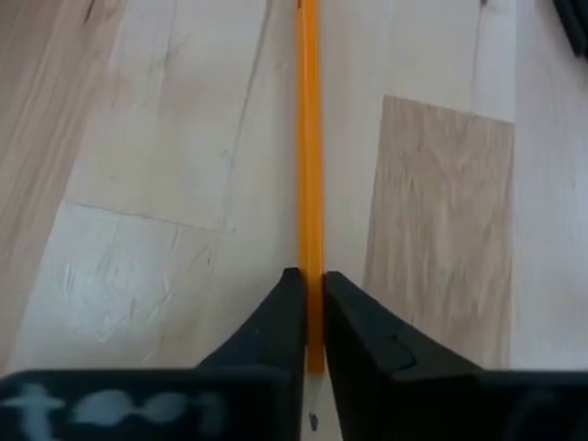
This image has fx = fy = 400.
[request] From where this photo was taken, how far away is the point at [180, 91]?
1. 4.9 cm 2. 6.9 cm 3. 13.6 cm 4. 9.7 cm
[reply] 4
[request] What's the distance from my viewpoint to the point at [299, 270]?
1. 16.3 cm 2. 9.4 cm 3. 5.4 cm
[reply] 2
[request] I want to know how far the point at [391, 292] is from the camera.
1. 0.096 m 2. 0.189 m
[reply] 1
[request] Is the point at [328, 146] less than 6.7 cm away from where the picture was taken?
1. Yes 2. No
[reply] 2
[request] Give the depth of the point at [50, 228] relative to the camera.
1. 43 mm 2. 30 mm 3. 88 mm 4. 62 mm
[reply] 3
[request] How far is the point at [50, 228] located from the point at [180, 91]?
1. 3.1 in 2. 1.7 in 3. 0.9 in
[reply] 2
